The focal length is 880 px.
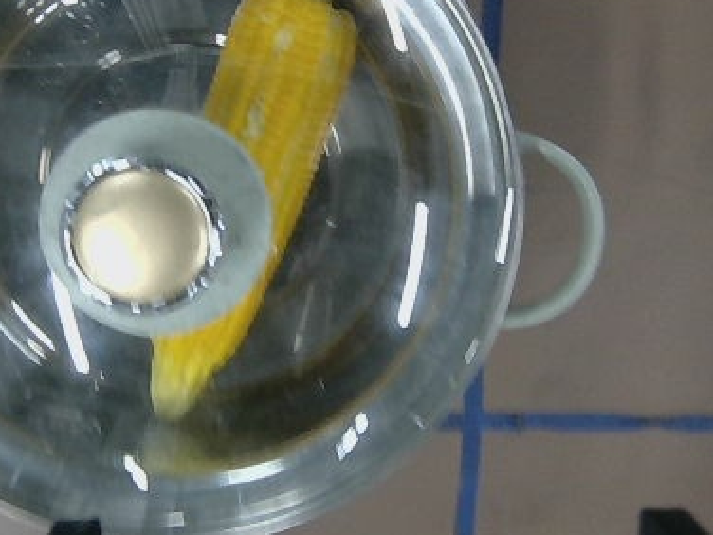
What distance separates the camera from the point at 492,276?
342 mm

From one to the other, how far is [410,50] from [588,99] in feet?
0.52

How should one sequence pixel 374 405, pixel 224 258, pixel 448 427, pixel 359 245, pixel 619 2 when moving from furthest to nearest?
pixel 448 427, pixel 619 2, pixel 359 245, pixel 374 405, pixel 224 258

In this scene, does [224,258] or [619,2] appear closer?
[224,258]

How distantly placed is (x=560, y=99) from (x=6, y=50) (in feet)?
0.88

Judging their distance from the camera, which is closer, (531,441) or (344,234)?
(344,234)

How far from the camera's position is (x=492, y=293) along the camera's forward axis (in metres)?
0.34

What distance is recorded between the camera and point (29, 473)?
33.6 centimetres

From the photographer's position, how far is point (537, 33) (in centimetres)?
44.7

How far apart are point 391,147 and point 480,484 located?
0.22 m

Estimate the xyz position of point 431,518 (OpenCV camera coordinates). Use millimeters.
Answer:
(40, 137, 495)

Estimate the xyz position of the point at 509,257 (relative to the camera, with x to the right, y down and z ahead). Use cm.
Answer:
(5.8, -0.4, 34.0)

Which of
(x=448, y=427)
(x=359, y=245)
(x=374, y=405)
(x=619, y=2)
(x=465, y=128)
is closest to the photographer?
(x=465, y=128)

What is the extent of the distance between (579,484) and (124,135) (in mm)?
344

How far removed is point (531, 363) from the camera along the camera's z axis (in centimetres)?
48.1

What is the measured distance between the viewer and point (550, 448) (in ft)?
1.61

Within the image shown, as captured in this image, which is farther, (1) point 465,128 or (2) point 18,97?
(2) point 18,97

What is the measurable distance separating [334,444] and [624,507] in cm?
22.4

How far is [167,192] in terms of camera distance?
0.849 ft

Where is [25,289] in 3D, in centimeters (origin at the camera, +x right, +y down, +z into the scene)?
(-13.9, 0.9, 36.4)

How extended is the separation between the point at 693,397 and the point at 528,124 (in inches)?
6.87

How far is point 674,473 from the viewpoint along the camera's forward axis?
1.642 feet

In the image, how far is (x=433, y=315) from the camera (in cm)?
35.2
